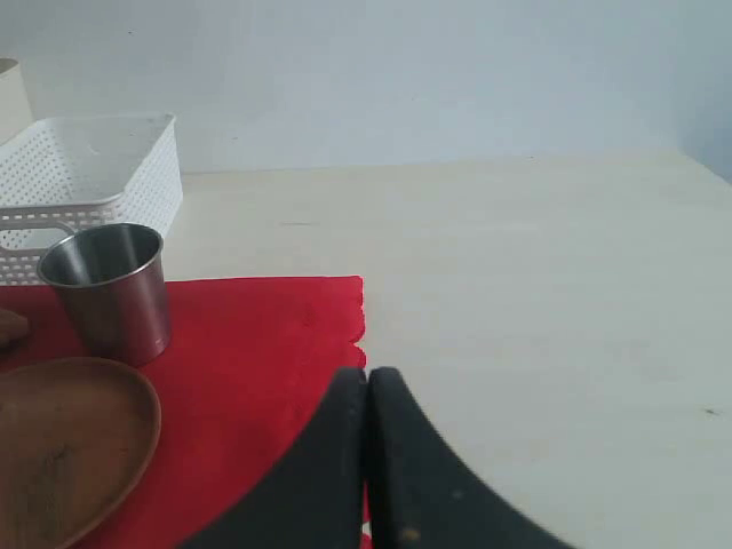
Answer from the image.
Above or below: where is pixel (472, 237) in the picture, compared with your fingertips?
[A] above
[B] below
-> A
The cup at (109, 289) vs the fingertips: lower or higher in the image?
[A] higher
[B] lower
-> A
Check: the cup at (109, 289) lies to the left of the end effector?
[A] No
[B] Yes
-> B
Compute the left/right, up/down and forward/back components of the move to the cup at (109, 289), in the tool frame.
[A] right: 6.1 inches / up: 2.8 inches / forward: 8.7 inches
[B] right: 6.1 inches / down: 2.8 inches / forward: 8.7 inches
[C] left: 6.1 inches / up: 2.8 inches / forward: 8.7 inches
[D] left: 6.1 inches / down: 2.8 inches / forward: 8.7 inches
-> D
